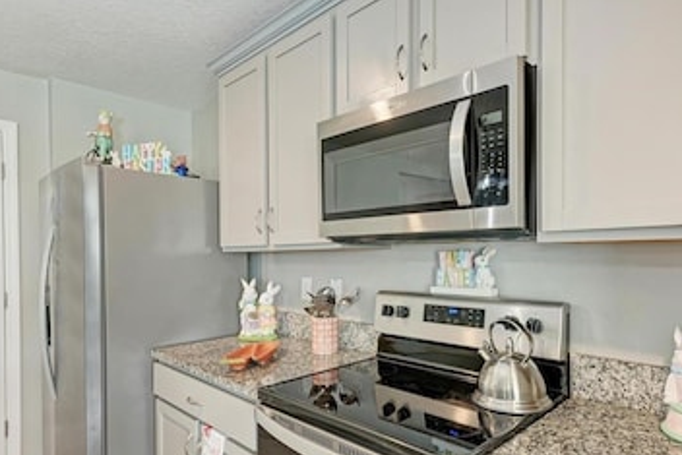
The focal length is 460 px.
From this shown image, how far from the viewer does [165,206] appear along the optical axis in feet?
7.35

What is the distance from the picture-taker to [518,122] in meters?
1.10

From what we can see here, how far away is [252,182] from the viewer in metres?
2.14

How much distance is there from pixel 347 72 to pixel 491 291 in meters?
0.91

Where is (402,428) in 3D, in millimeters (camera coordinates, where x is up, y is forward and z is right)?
(-484, 1055, 150)

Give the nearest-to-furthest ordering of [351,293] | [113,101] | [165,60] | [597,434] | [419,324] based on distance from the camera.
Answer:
1. [597,434]
2. [419,324]
3. [351,293]
4. [165,60]
5. [113,101]

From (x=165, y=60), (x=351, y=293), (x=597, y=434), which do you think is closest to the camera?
(x=597, y=434)

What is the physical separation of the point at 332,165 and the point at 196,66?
137cm

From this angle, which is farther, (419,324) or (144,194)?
(144,194)

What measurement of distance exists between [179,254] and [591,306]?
1.81 metres

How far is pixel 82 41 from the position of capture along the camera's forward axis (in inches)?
92.0

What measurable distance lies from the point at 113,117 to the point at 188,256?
130cm

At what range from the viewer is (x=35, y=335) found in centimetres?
275

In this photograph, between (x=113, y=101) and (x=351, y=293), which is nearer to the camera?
(x=351, y=293)

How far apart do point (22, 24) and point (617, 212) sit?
2.49m

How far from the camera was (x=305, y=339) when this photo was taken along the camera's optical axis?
7.45 ft

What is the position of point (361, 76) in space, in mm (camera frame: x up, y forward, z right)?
(508, 1594, 79)

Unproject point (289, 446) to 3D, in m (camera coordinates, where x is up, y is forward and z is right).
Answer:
(-0.61, 1.25, -0.14)

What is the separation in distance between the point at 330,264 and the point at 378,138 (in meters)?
0.90

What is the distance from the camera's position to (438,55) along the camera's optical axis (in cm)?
133

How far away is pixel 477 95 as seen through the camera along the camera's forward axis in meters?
1.18

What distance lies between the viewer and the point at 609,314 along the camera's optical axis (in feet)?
4.02
